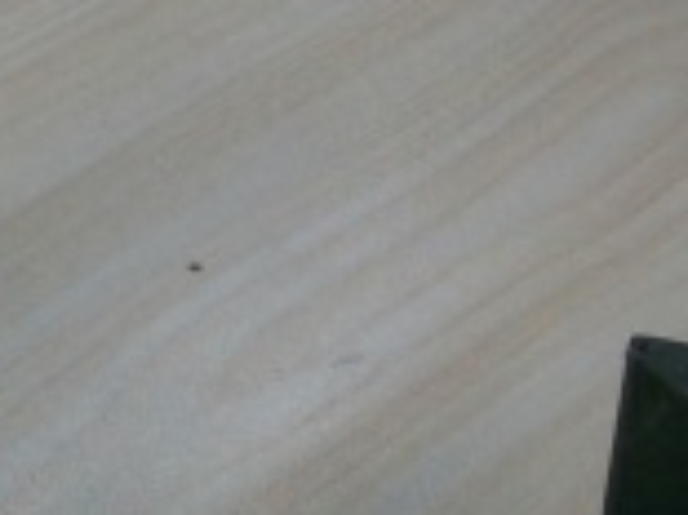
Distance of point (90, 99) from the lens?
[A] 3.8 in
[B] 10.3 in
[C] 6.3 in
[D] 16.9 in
C
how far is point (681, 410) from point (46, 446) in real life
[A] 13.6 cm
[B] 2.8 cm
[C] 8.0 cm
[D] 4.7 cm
C
